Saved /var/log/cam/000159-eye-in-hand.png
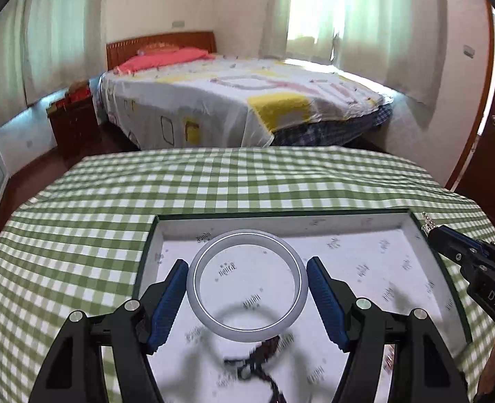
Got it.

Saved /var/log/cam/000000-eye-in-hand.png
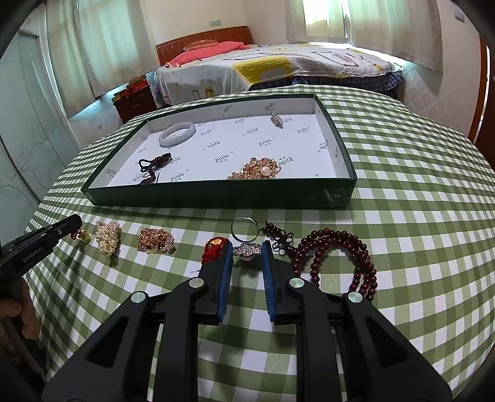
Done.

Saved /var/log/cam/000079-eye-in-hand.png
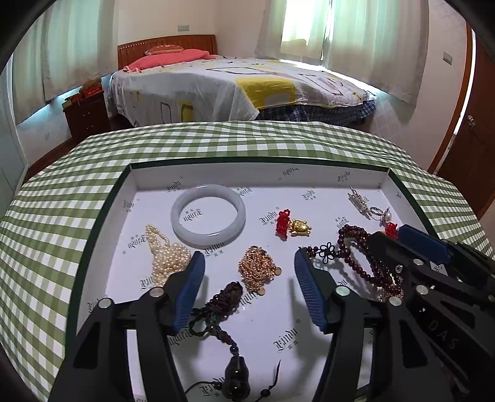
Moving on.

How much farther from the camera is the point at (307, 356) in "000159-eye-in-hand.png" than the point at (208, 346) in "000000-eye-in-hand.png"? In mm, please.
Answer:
43
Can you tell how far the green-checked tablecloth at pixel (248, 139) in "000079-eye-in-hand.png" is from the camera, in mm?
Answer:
291
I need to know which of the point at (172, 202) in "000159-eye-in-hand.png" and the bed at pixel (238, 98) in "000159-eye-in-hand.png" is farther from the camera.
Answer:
bed at pixel (238, 98) in "000159-eye-in-hand.png"
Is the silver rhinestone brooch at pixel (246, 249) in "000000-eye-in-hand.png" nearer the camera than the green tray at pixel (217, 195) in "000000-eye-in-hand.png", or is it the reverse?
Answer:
silver rhinestone brooch
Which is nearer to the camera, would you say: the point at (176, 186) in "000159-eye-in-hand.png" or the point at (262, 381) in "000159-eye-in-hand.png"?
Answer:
point at (262, 381) in "000159-eye-in-hand.png"
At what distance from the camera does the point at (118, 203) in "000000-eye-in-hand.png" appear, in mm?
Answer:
203
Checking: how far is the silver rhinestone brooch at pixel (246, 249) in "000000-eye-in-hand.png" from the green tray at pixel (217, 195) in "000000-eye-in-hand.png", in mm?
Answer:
56
